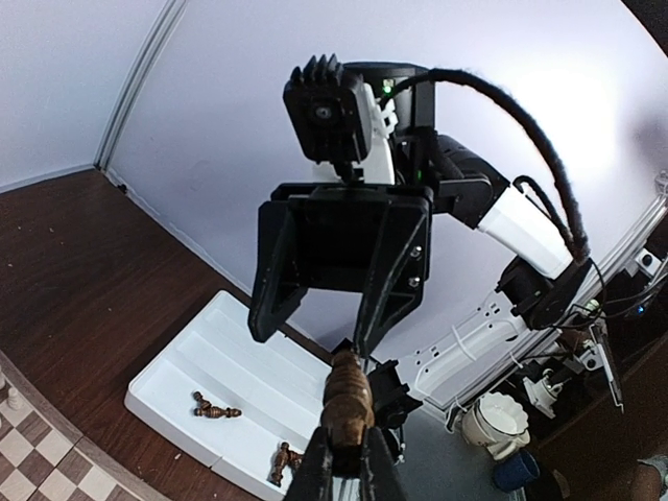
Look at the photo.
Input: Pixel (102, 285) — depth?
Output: 45.3 cm
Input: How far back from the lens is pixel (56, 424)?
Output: 25.1 cm
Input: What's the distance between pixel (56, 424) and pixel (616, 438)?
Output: 307.2 cm
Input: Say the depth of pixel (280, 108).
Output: 61.0 cm
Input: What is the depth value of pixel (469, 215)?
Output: 29.3 cm
